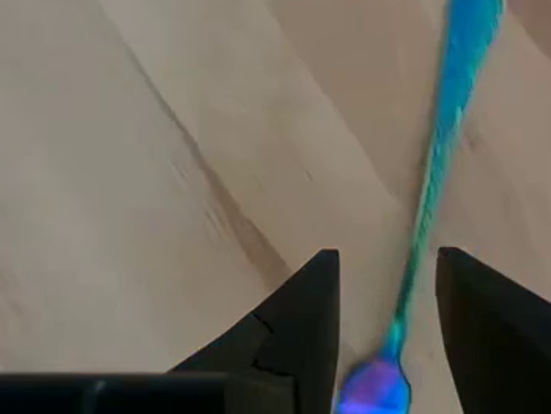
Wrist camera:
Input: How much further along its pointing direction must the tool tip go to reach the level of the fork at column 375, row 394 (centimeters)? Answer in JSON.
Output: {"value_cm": 4.0}
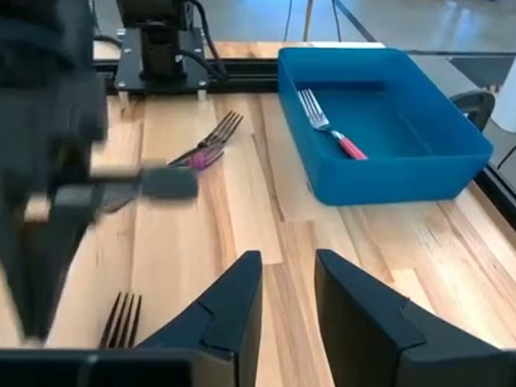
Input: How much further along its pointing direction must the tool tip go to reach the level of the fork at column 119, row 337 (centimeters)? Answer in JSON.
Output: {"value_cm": 15.2}
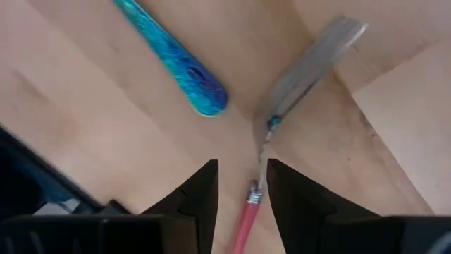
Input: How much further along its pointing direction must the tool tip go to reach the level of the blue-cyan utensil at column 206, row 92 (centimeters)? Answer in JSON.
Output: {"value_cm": 1.0}
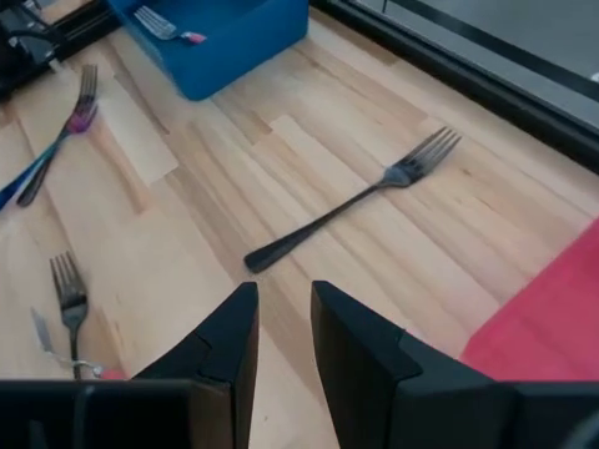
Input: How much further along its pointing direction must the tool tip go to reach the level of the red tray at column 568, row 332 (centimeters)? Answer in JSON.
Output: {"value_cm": 12.2}
